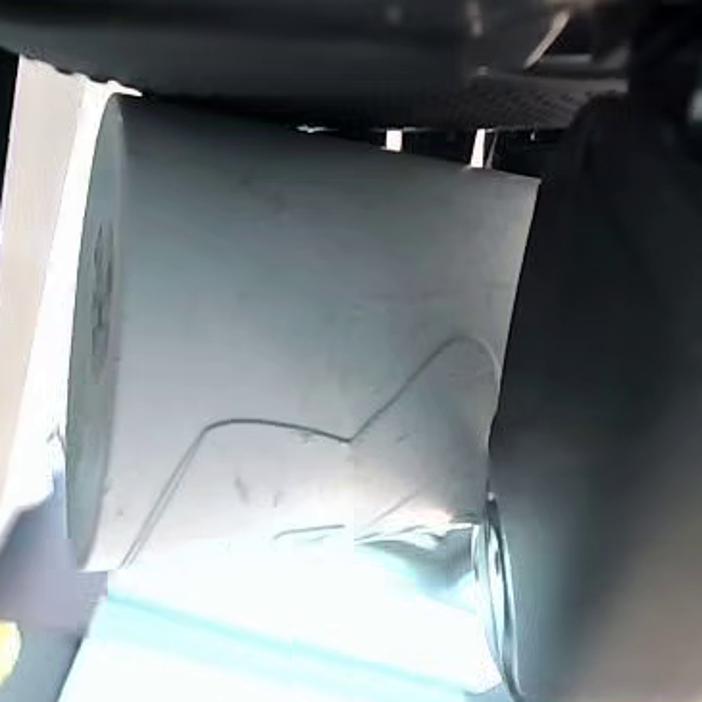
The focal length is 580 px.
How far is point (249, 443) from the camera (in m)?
0.07
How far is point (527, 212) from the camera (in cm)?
8.2
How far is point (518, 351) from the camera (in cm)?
6.5
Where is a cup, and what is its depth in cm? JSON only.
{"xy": [297, 351], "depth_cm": 7.1}
